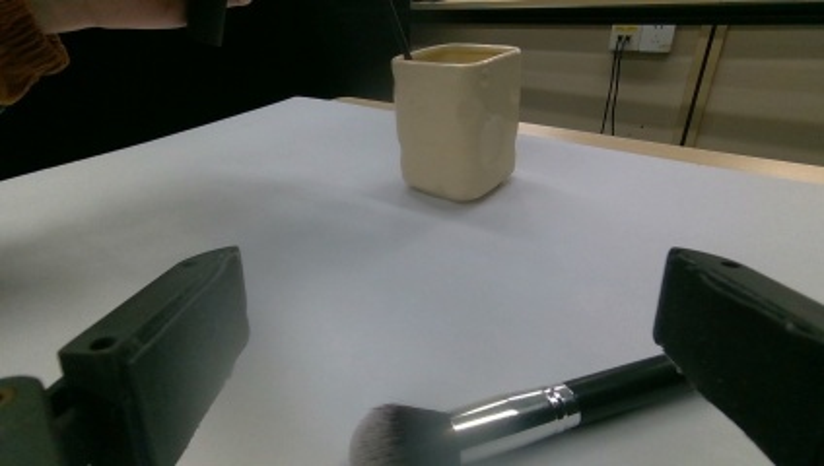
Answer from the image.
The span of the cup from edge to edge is 9.6 cm.
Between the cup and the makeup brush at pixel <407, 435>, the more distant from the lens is the cup.
